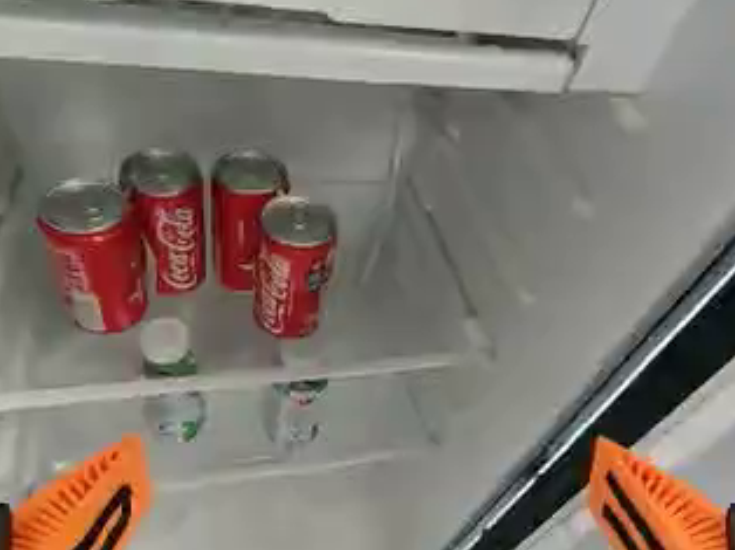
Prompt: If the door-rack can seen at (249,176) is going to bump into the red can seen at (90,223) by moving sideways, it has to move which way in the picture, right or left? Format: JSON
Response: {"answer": "left"}

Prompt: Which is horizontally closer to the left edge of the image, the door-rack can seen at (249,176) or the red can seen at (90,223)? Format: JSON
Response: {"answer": "the red can"}

